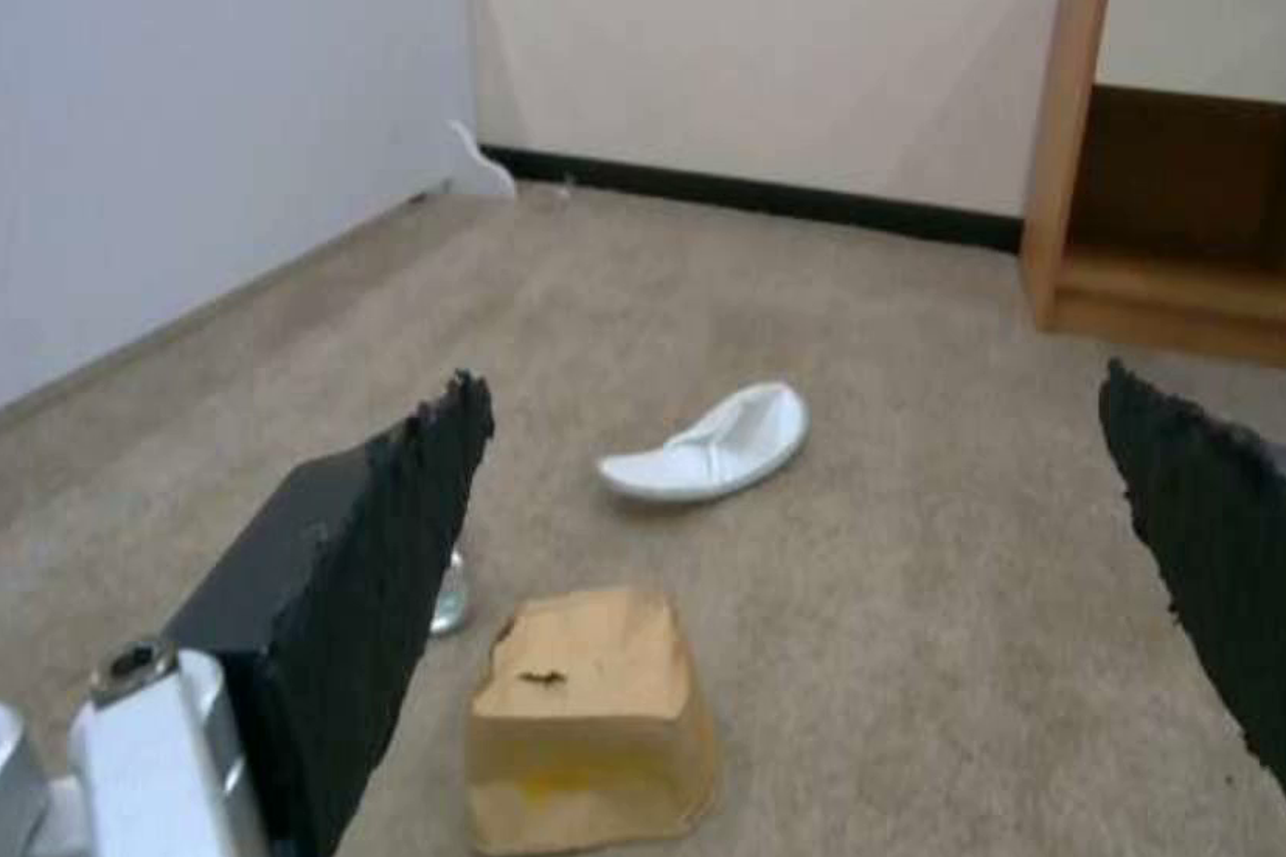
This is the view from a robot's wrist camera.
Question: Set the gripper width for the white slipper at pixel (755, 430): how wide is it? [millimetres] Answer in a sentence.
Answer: A gripper closing on the white slipper at pixel (755, 430) needs an opening of about 78 millimetres.

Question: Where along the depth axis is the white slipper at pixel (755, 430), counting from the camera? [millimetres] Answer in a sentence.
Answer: The white slipper at pixel (755, 430) has a depth from the camera of 818 millimetres.

